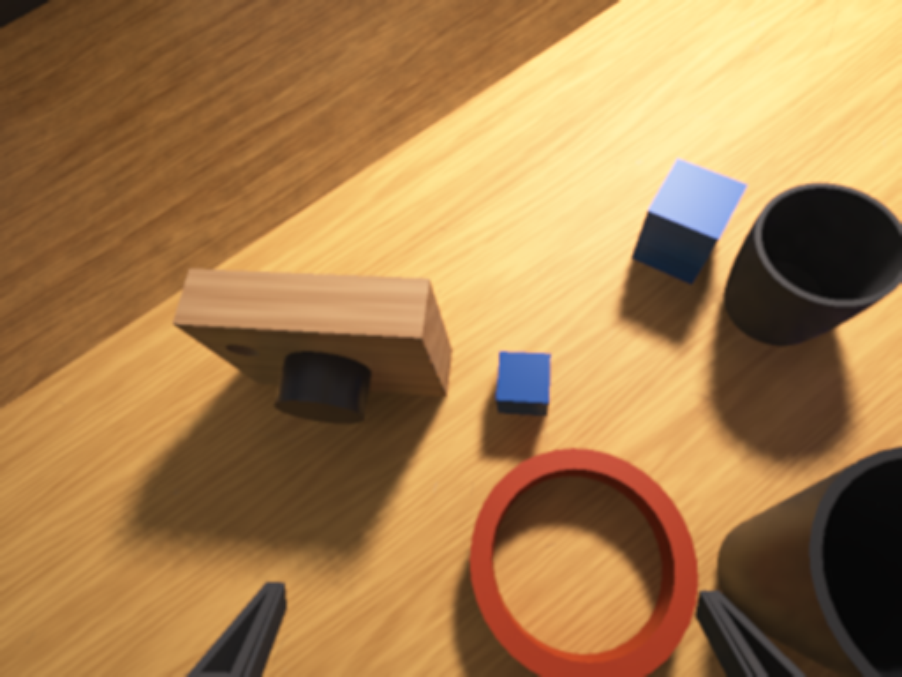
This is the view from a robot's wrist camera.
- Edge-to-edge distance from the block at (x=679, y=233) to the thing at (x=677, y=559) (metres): 0.109 metres
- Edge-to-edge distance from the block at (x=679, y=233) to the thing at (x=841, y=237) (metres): 0.010 metres
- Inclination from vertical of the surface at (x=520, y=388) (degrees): 90 deg
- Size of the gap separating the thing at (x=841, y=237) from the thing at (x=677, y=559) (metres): 0.093 metres
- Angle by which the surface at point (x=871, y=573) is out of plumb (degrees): 6 deg
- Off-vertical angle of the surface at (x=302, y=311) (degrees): 90 deg
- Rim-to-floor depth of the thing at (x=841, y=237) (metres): 0.056 metres
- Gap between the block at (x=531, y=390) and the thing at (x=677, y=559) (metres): 0.021 metres
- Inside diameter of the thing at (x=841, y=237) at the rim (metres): 0.056 metres
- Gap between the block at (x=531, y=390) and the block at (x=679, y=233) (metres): 0.080 metres
